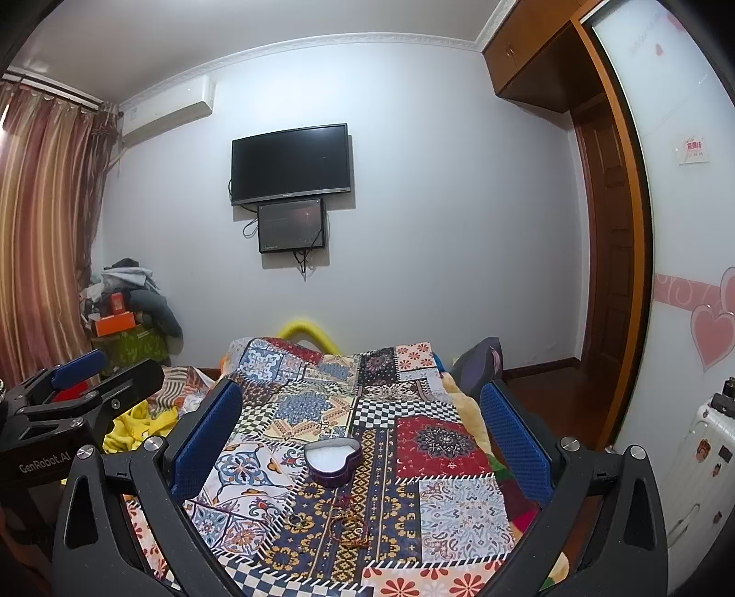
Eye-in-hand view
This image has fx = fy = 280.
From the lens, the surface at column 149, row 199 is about 1.53 meters away.
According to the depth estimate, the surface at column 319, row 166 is 1.45 meters from the camera.
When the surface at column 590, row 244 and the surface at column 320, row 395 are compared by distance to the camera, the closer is the surface at column 320, row 395.
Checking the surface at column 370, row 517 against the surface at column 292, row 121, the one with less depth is the surface at column 370, row 517.
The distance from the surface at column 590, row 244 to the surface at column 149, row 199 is 3.15 meters.
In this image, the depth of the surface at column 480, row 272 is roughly 1.62 meters.
